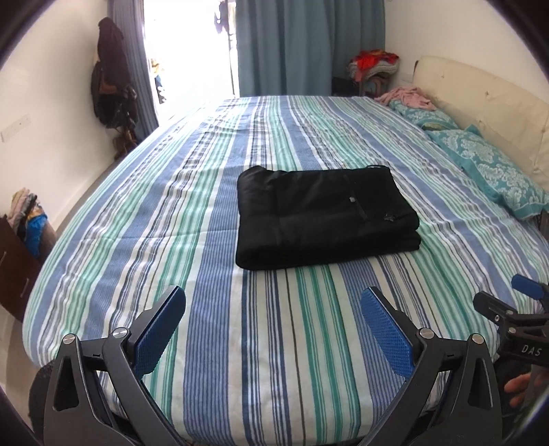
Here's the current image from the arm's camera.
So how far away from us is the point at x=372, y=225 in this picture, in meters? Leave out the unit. 0.300
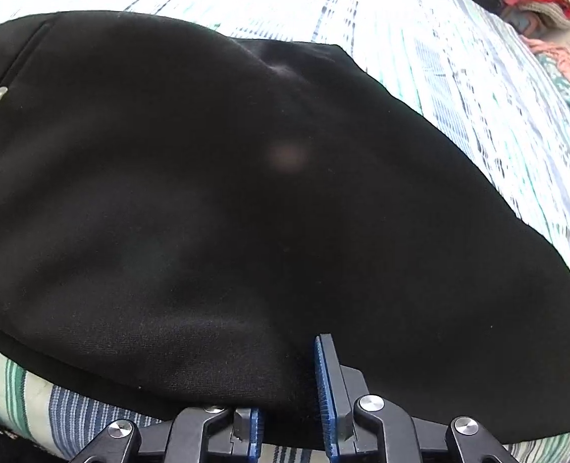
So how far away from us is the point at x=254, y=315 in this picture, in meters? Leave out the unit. 0.113
